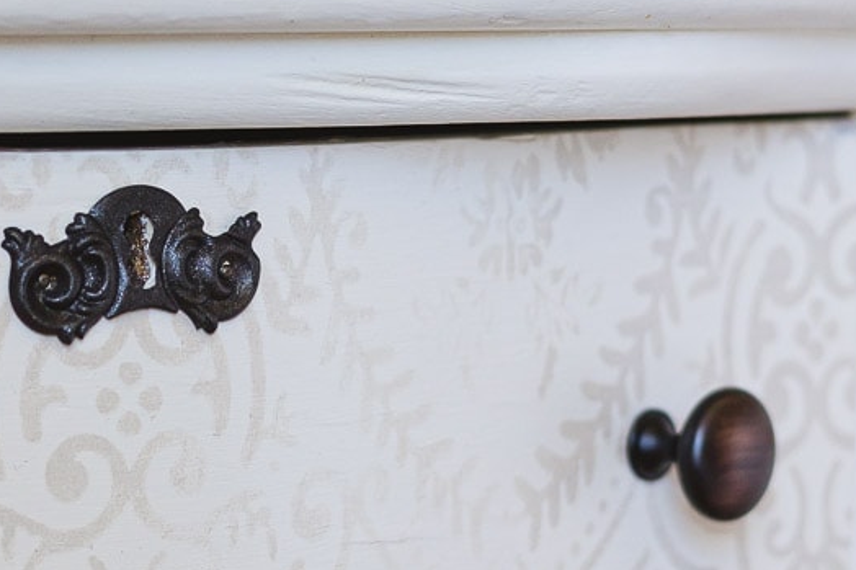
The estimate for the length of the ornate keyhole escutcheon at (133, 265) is 0.05m.
